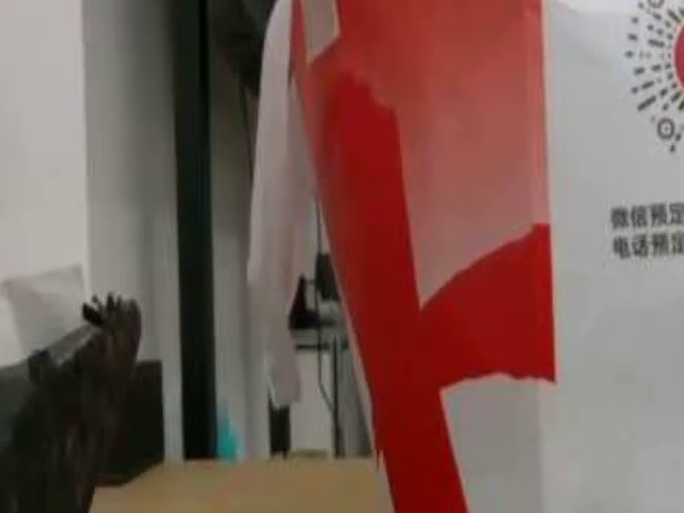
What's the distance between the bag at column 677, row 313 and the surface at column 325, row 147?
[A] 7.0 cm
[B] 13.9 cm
B
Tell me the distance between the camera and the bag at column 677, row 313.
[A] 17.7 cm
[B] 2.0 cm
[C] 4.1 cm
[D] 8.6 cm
A
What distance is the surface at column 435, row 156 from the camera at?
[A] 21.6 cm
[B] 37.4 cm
A
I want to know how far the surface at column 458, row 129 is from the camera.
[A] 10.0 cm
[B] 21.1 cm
B
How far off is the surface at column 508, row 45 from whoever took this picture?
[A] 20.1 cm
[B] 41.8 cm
A
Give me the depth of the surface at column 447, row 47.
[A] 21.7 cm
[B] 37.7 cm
A
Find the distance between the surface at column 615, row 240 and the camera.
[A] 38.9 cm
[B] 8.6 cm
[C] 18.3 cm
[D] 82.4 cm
C
